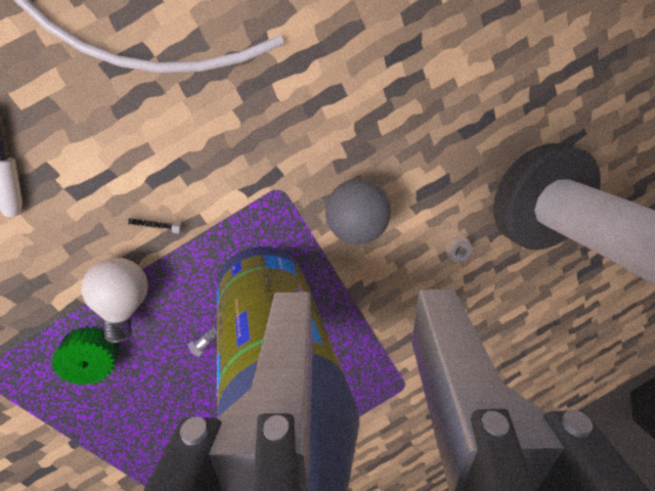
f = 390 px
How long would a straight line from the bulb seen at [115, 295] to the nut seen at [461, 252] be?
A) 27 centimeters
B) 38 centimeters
A
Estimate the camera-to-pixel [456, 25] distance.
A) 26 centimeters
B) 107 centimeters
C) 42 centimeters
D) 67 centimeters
A
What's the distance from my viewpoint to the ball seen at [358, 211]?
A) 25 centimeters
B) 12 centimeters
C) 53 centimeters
A
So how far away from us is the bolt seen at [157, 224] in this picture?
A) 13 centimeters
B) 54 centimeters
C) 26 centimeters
C
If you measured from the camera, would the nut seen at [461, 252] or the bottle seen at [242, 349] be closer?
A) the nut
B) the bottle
B
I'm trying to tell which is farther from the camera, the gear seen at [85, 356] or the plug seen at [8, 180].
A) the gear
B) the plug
A
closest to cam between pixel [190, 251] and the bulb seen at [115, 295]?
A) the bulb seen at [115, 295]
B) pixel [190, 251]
A
